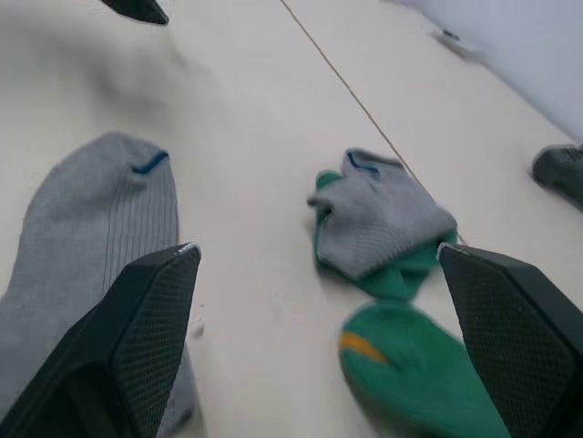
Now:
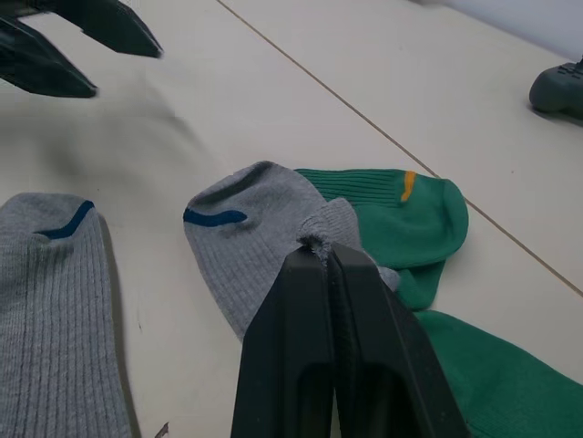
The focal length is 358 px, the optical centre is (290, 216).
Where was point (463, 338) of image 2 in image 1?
[428, 330]
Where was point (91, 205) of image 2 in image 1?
[166, 155]
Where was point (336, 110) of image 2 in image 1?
[369, 133]
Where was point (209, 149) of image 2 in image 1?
[261, 136]
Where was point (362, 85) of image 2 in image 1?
[394, 117]
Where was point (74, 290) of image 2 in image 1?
[147, 215]
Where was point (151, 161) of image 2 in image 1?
[213, 133]
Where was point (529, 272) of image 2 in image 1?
hidden
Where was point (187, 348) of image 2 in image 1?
[223, 280]
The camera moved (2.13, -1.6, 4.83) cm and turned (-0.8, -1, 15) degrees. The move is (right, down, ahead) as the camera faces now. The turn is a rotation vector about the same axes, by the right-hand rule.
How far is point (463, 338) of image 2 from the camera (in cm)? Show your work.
Same point in image 1: (428, 330)
Lens distortion: small
Corrected for the turn = (428, 330) rotated by (0.8, 1, -15) degrees = (459, 285)
Disparity in y = 285 - 338 = -53 px
Pixels from centre = 285 - 216 = 69 px
Depth = (focal length * move down - pixels from centre * move ahead) / disparity = (358 * (-1.6) - 69 * 4.83) / (-53) = (-572.8 - 333.27) / (-53) = -906.07 / (-53) = 17.1 cm
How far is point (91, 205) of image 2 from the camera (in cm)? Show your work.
Same point in image 1: (166, 155)
Lens distortion: small
Corrected for the turn = (166, 155) rotated by (0.8, 1, -15) degrees = (161, 184)
Disparity in x = 161 - 91 = 70 px
Pixels from centre = 161 - 290 = -129 px
Depth = (focal length * move right - pixels from centre * move ahead) / disparity = (358 * 2.13 - (-129) * 4.83) / 70 = (762.54 - (-623.07)) / 70 = 1385.61 / 70 = 19.8 cm
